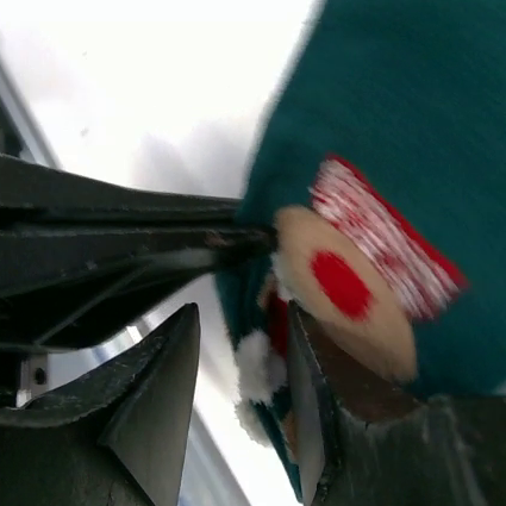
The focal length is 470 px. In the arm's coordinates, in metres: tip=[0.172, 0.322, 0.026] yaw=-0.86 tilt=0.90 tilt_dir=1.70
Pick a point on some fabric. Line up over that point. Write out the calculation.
Fabric: pixel (469, 93)
Spot straight below the gripper: (255, 308)
Error right in the image ≈ 0.059 m
Error up in the image ≈ 0.071 m
Image right, in the arm's axes = (cos(yaw), sin(yaw)) = (cos(-0.86), sin(-0.86)) = (0.652, -0.758)
Image up, in the arm's axes = (-sin(yaw), cos(yaw)) = (0.758, 0.652)
Move = error right × image right + error up × image up = 0.059 × (0.652, -0.758) + 0.071 × (0.758, 0.652) = (0.092, 0.002) m
Goal = tip + move = (0.172, 0.322) + (0.092, 0.002) = (0.264, 0.324) m
Length of the move = √(0.092² + 0.002²) = 0.092 m
Lined up to begin with (within 0.02 m)? 0.092 ≥ 0.02, so no
